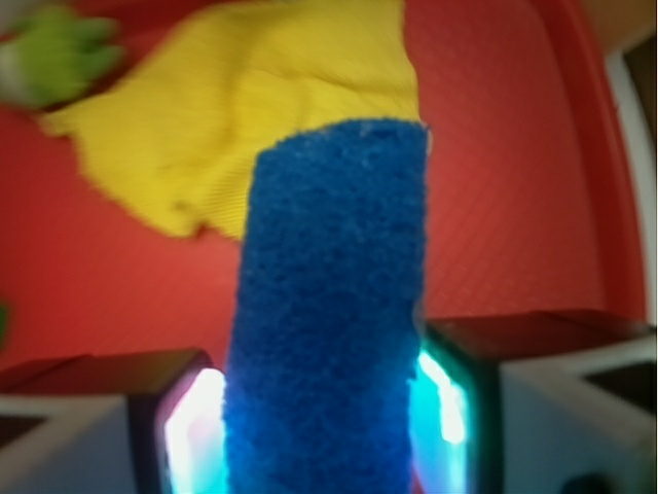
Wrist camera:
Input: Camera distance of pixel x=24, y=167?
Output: 7 inches
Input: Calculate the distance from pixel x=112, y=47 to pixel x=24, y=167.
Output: 3 inches
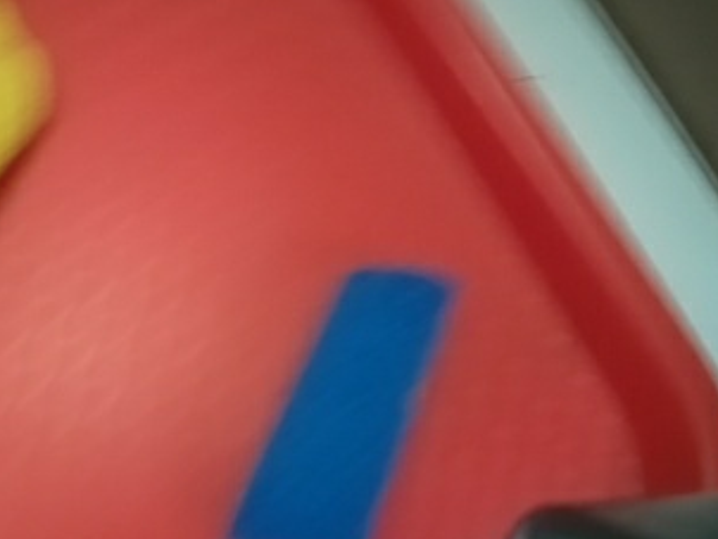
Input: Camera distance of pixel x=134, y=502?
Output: 8 inches
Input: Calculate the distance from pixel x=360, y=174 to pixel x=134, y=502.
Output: 4 inches
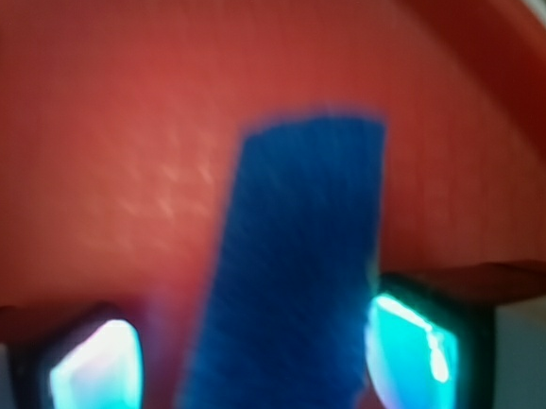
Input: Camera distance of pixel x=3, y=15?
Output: 3 inches
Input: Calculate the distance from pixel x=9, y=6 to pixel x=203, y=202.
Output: 3 inches
